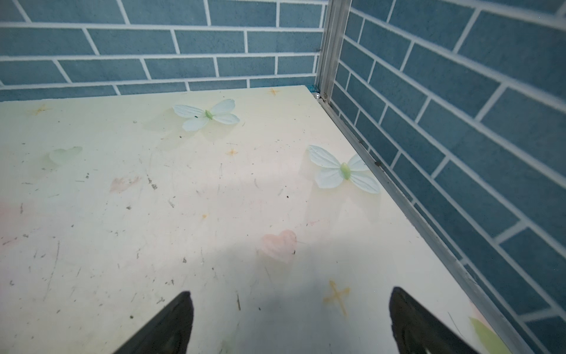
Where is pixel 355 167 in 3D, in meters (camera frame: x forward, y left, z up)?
(0.287, -0.099, 0.021)

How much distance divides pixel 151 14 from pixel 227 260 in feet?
1.257

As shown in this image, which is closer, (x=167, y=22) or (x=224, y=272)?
(x=224, y=272)

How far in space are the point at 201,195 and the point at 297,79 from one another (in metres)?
0.348

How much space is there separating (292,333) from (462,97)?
281mm

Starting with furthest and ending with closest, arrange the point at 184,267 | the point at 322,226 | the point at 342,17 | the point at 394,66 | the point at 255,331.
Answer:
the point at 342,17 > the point at 394,66 > the point at 322,226 > the point at 184,267 > the point at 255,331

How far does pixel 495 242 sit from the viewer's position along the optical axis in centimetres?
20.9

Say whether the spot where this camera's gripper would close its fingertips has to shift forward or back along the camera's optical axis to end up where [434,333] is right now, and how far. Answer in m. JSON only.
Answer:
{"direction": "back", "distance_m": 0.029}

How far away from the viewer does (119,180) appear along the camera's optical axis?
9.36 inches

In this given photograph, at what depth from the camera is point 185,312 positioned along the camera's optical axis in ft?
0.283

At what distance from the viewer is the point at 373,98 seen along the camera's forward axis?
35.1cm

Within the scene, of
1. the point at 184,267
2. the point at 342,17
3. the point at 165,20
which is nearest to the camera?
the point at 184,267

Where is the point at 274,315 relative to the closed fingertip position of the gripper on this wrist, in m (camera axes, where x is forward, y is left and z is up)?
(0.066, 0.009, -0.049)

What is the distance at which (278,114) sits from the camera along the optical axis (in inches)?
14.31

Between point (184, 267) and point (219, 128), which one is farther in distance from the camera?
point (219, 128)

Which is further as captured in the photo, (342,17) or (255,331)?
(342,17)

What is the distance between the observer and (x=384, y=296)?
17.6 centimetres

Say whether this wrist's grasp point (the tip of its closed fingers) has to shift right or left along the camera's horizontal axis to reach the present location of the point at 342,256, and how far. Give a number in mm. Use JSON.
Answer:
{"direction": "right", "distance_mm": 56}

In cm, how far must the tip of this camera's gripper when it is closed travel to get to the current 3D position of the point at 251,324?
8.5

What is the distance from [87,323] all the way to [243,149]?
22.0cm

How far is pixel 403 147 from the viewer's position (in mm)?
305

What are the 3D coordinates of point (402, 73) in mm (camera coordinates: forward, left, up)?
(287, -167, 149)

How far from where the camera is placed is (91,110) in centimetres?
32.2

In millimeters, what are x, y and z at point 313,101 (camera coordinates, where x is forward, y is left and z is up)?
(406, -54, 156)

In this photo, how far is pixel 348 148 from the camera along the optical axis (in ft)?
1.035

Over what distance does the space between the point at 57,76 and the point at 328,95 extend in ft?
1.671

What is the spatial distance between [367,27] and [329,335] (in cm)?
41.6
